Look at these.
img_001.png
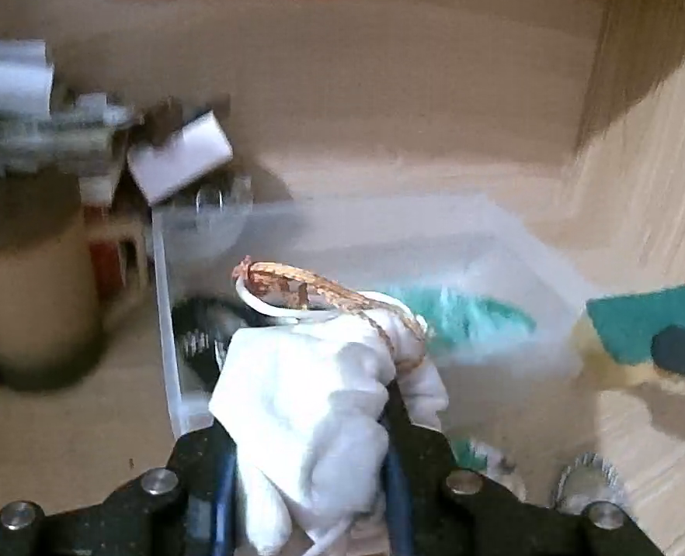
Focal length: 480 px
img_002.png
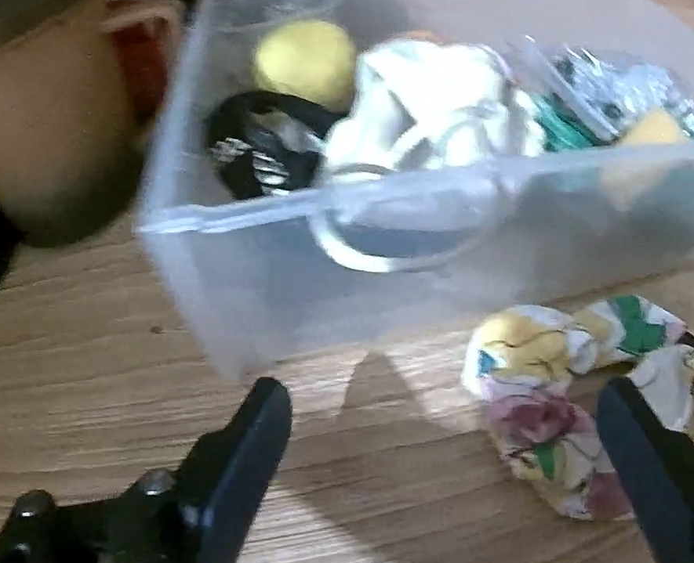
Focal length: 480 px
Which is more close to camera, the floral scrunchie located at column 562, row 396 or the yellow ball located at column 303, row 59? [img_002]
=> floral scrunchie
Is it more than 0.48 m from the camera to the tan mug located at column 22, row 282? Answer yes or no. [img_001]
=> No
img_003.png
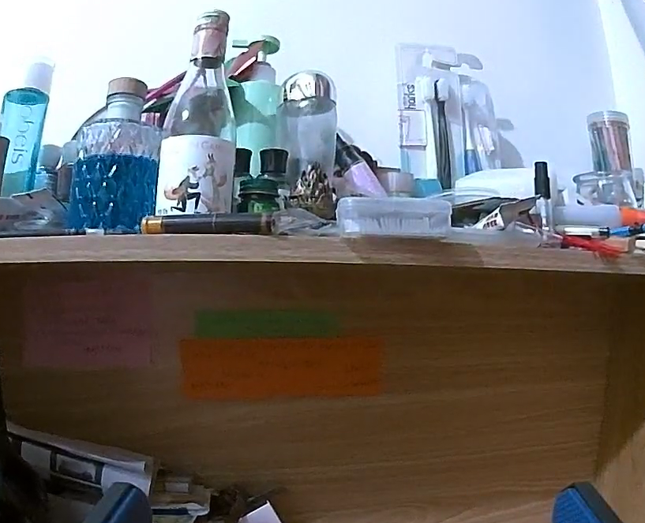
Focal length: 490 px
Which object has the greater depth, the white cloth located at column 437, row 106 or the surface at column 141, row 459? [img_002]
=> surface at column 141, row 459
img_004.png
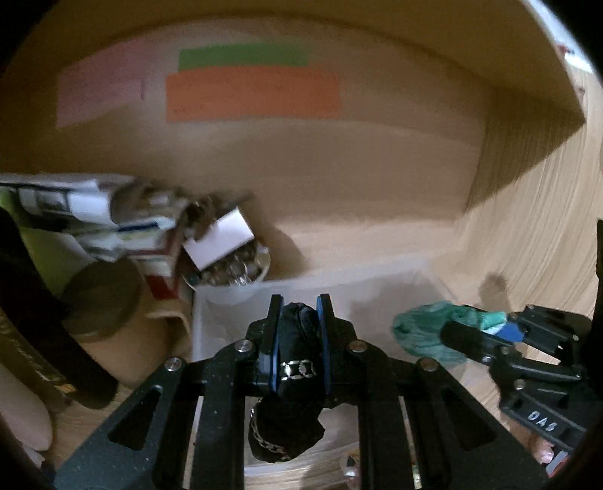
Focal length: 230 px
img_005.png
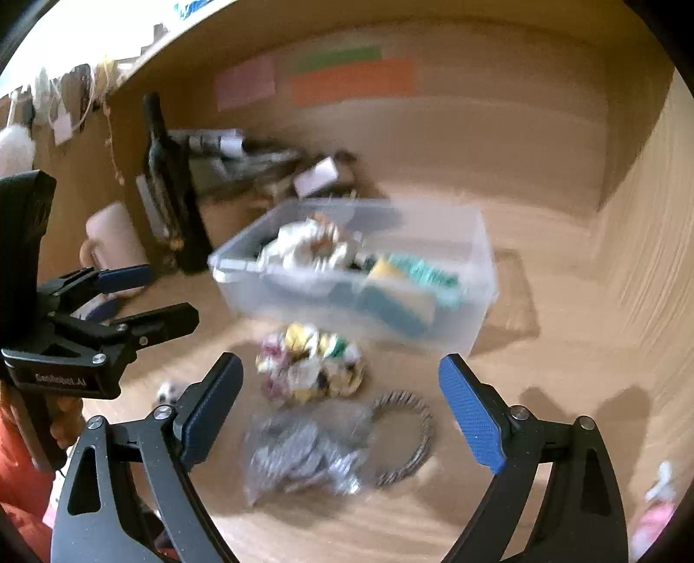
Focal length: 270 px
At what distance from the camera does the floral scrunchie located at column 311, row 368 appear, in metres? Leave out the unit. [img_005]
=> 0.196
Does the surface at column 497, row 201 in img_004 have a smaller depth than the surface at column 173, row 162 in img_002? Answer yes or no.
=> No
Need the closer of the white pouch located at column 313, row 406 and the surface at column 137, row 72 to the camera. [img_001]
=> white pouch located at column 313, row 406
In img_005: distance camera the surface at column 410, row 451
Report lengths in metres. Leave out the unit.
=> 0.152
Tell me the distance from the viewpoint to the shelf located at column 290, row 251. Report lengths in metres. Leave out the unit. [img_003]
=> 0.272
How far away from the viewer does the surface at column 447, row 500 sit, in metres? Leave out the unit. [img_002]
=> 0.130
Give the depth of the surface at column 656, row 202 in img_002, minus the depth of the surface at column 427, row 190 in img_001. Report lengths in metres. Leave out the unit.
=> -0.371
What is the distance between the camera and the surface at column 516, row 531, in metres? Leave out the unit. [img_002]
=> 0.121
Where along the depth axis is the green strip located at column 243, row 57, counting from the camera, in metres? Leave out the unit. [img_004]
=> 0.184
